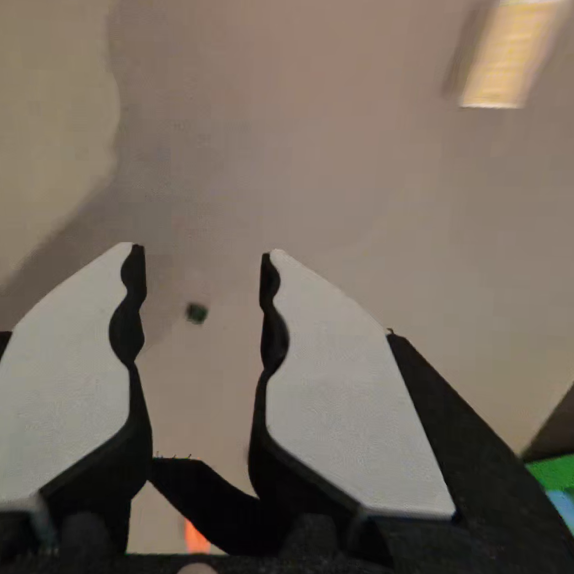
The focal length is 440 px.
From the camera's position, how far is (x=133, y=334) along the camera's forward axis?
9.7 centimetres

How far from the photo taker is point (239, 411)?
250mm

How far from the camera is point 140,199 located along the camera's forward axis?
0.541 ft

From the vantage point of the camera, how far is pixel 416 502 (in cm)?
6.7

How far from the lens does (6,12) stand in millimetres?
119

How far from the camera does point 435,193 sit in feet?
0.659

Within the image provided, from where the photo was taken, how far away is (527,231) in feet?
0.743
